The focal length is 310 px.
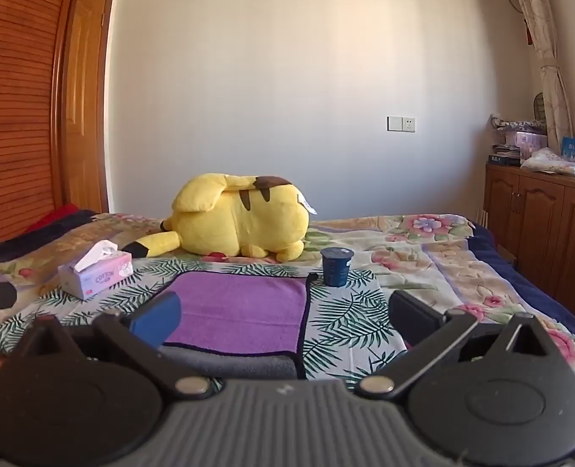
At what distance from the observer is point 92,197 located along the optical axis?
176.4 cm

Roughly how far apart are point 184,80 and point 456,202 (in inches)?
73.18

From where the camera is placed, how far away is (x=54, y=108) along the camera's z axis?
32.93 inches

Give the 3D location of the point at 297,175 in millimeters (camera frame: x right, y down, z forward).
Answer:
(61, -341, 1821)

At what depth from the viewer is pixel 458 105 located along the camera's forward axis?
1.584 meters

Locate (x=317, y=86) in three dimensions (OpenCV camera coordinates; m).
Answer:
(0.171, -0.843, 1.666)

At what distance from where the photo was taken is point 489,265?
2.417ft

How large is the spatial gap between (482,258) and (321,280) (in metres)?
0.512

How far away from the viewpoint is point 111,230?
94.8 cm

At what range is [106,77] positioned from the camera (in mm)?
1718

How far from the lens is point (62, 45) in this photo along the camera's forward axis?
0.780 m

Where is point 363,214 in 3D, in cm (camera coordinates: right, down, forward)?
(45.4, -11.1, 184.0)

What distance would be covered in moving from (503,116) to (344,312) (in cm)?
184.6

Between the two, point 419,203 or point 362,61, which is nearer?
point 362,61

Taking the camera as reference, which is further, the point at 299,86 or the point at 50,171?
the point at 299,86

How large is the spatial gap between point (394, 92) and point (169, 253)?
1.519 m

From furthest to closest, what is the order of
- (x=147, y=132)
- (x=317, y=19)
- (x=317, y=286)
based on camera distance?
1. (x=147, y=132)
2. (x=317, y=19)
3. (x=317, y=286)

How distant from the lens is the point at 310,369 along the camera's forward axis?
1.252 feet

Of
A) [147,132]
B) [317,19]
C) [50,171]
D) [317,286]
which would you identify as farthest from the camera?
[147,132]

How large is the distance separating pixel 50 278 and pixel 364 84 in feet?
5.726

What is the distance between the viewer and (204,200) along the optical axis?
31.62 inches

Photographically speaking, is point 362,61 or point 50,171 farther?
point 362,61

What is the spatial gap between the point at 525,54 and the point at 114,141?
2891mm
